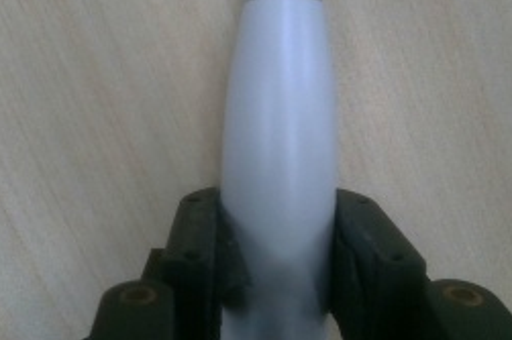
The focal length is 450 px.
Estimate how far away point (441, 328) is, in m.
0.062
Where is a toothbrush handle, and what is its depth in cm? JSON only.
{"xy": [276, 172], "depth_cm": 8.2}
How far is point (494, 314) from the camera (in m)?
0.064
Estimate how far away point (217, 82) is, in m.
0.107
